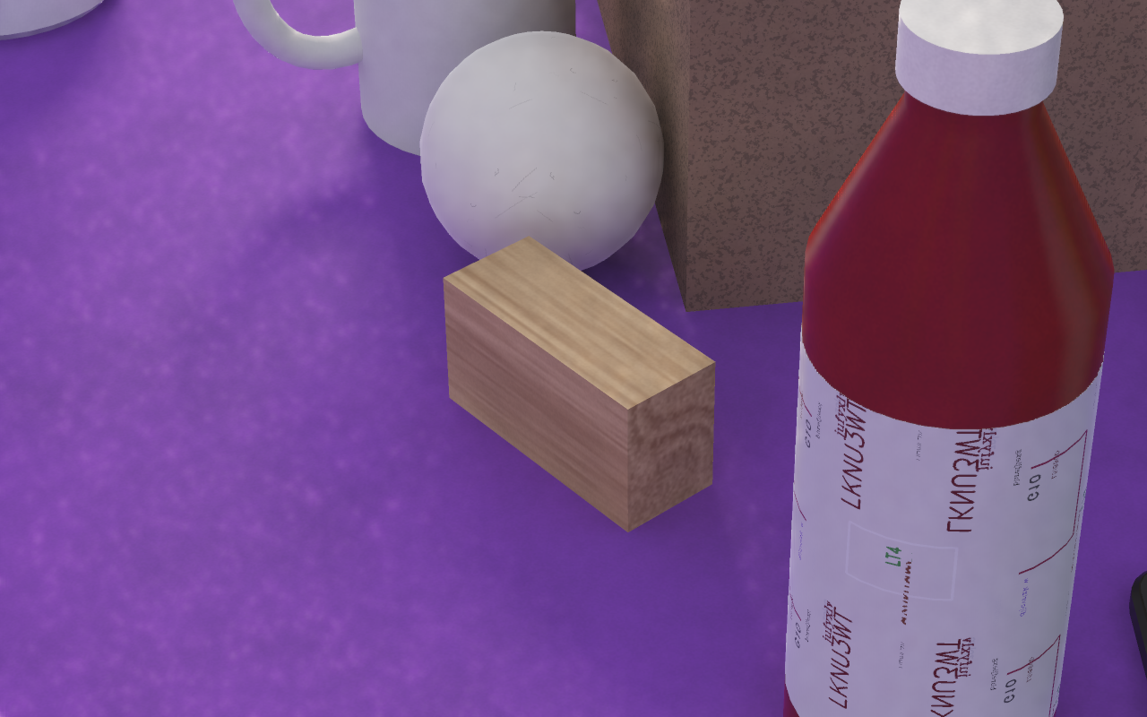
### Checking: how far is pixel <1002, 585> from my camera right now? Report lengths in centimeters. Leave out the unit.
54.6

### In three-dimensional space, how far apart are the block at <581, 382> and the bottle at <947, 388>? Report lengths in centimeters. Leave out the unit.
15.5

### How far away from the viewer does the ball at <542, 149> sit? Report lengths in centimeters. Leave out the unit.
70.4

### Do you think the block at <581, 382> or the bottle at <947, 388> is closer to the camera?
bottle

